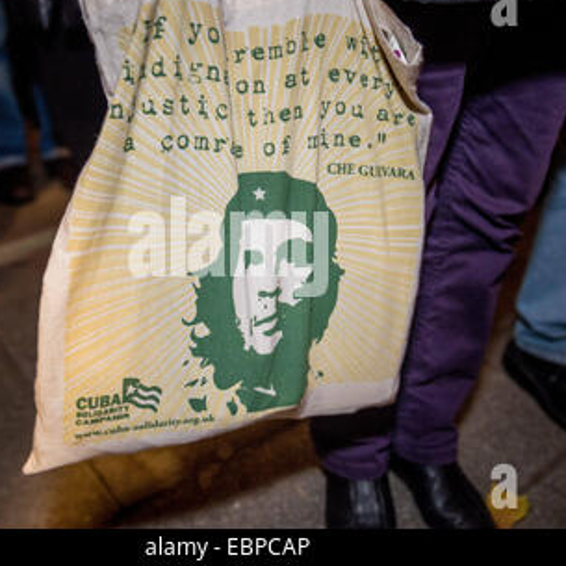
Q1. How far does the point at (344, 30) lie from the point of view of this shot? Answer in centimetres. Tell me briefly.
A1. Depth: 84.4 centimetres.

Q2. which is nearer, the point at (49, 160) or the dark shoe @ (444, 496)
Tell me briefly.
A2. Closer: the dark shoe @ (444, 496)

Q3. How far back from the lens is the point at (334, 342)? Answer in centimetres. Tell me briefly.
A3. 93.1 centimetres from the camera.

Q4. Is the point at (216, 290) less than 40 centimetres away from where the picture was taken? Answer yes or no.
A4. no

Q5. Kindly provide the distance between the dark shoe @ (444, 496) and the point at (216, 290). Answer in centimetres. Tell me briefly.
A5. Around 60.4 centimetres.

